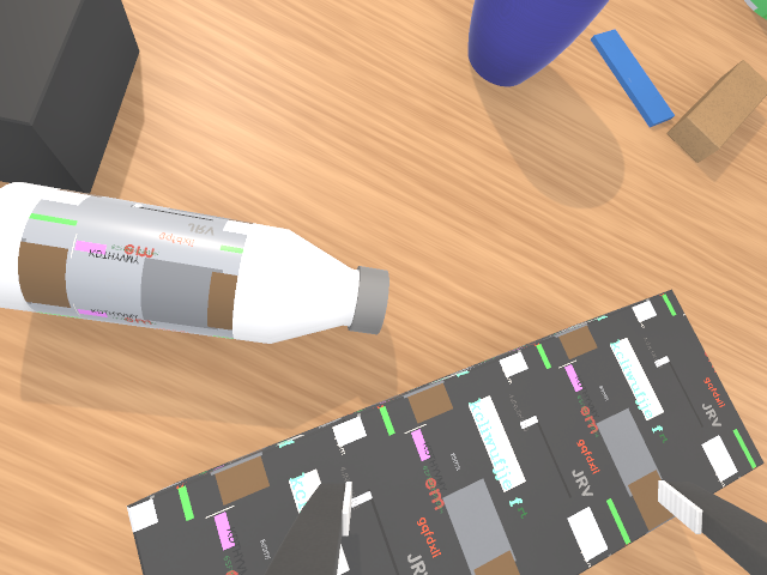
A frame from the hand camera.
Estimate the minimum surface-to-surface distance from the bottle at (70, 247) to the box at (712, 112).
Around 24.1 cm.
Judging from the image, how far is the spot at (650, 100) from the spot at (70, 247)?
Around 35.6 cm.
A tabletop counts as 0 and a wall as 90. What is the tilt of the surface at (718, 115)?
Around 0°.
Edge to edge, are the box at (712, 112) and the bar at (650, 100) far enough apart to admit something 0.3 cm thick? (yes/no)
Yes.
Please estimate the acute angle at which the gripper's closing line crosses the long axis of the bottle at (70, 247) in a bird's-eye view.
Around 6°.
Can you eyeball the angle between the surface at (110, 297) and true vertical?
Around 40°.
